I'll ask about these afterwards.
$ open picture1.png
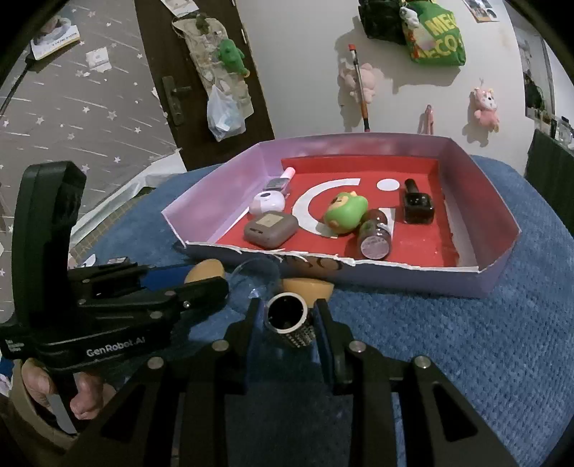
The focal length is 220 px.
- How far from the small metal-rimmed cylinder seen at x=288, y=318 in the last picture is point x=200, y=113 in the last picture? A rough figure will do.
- ~1.11 m
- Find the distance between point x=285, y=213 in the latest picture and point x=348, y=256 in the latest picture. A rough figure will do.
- ~0.08 m
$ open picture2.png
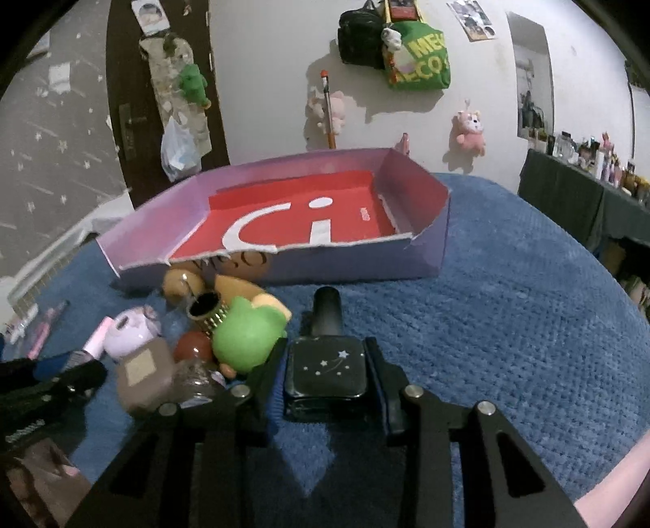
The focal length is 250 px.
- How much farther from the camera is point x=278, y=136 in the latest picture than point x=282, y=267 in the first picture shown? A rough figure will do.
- 1.07 m
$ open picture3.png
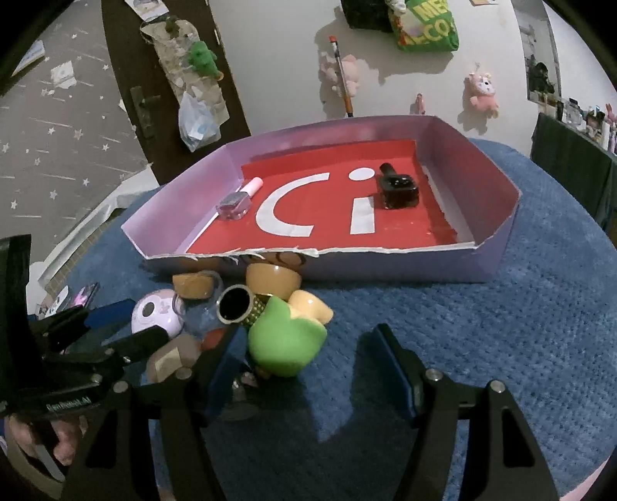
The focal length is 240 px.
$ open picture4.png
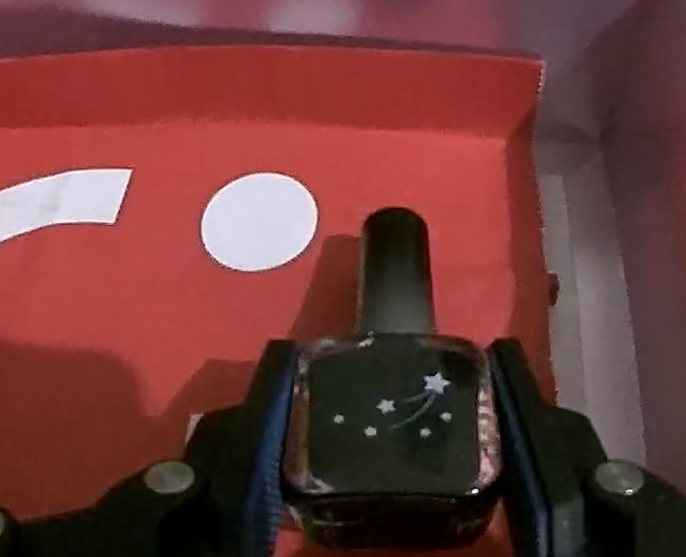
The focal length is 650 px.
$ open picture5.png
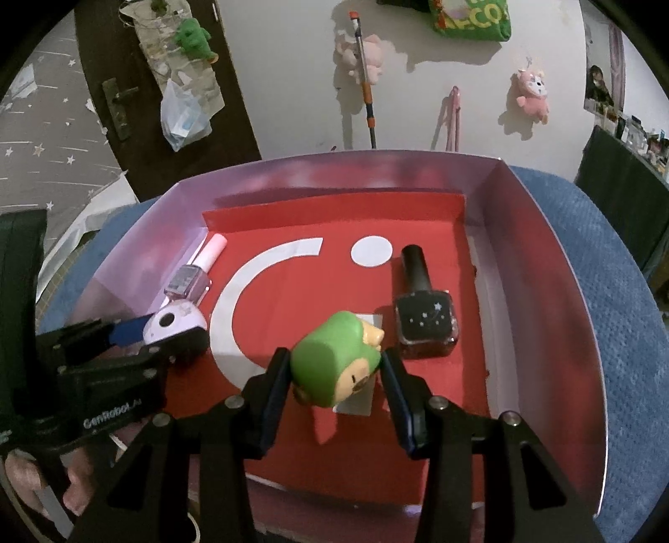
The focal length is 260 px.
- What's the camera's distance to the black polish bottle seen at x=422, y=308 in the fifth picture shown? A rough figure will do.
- ~0.13 m
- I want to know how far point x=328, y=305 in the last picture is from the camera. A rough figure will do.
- ~0.17 m
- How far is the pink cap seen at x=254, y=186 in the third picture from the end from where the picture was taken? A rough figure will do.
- ~0.29 m
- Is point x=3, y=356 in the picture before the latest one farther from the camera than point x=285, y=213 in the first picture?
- No
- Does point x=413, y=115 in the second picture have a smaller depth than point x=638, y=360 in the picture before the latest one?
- No
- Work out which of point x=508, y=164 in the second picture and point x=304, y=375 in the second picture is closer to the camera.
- Point x=304, y=375 in the second picture
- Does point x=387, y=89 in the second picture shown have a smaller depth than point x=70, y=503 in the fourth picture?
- No
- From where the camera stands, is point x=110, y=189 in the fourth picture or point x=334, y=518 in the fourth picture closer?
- Point x=334, y=518 in the fourth picture
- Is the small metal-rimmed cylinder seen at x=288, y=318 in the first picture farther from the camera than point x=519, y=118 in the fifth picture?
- No
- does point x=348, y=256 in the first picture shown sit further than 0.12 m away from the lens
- Yes
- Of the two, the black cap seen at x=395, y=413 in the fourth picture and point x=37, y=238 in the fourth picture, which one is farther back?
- Point x=37, y=238 in the fourth picture
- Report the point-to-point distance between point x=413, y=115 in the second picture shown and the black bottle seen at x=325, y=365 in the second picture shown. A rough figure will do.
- ~1.36 m
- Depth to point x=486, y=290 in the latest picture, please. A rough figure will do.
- ~0.15 m
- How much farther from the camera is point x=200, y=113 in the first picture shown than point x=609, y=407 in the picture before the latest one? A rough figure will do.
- 0.72 m
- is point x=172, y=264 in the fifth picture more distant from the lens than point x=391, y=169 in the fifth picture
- Yes
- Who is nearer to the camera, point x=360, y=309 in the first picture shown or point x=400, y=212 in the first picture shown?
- Point x=360, y=309 in the first picture shown
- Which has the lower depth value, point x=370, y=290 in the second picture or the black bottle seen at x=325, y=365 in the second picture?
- The black bottle seen at x=325, y=365 in the second picture
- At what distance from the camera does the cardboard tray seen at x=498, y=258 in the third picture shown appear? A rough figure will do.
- ~0.11 m
